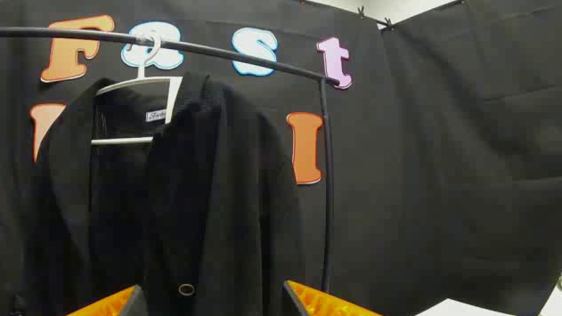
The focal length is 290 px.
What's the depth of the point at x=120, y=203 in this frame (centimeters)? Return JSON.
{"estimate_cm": 39.0}
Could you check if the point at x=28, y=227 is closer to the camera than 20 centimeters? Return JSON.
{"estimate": false}
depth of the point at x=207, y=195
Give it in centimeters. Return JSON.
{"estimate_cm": 36.2}
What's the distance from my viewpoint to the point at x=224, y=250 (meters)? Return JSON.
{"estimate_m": 0.334}
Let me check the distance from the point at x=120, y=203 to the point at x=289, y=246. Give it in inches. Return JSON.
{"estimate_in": 10.6}
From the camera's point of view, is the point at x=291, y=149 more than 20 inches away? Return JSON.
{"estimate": true}
